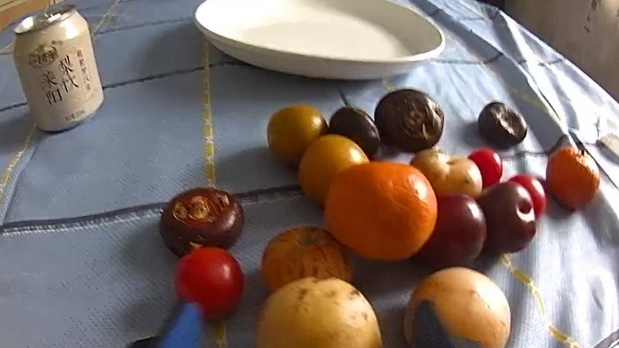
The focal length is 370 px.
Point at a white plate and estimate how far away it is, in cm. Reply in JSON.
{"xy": [318, 29], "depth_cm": 37.8}
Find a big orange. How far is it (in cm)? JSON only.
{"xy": [379, 209], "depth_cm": 13.6}
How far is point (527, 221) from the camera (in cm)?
16.8
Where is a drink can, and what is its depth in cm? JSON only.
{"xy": [57, 68], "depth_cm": 20.3}
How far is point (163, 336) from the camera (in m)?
0.088
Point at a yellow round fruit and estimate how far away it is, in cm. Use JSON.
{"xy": [318, 337], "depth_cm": 10.6}
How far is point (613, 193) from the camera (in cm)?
23.7
